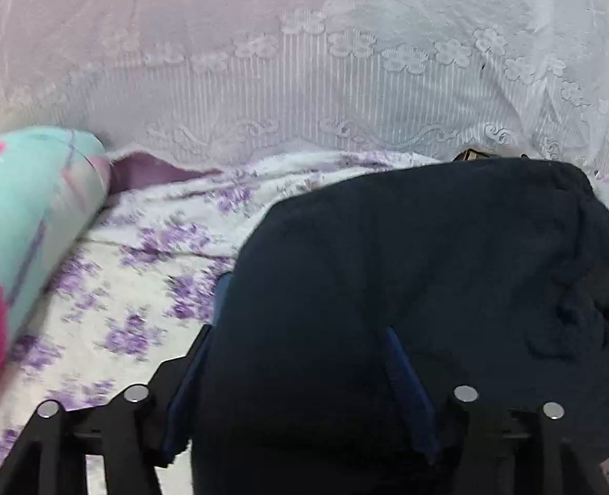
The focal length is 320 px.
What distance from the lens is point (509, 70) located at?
293mm

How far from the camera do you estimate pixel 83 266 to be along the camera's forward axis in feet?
0.94

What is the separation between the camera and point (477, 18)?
0.26m

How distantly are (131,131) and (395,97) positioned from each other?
12.86 inches

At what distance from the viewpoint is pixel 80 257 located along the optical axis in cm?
29.3

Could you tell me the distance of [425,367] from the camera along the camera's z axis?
0.08 metres

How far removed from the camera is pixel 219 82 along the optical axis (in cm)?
32.4

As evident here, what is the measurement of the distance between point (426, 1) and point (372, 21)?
0.07 metres

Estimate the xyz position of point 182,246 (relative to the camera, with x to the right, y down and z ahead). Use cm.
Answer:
(-12.8, -0.1, 32.0)

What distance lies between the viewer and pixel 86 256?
29.7 cm

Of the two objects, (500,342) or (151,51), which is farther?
(151,51)

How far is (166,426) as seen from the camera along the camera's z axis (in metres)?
0.06

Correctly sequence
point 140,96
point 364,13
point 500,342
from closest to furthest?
point 500,342 → point 364,13 → point 140,96

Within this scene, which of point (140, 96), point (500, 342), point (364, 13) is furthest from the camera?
point (140, 96)

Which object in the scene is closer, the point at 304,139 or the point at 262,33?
the point at 262,33

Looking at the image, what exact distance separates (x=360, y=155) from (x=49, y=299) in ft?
1.24

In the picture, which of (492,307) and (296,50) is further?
(296,50)

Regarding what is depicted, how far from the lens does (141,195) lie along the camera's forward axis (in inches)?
15.04

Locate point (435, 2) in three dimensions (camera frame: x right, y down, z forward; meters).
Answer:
(0.149, -0.277, 0.259)

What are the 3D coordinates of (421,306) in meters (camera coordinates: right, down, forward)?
(0.053, 0.026, 0.135)

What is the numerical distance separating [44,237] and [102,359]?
132mm

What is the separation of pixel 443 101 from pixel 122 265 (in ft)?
1.33

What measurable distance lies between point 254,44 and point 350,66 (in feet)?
0.36
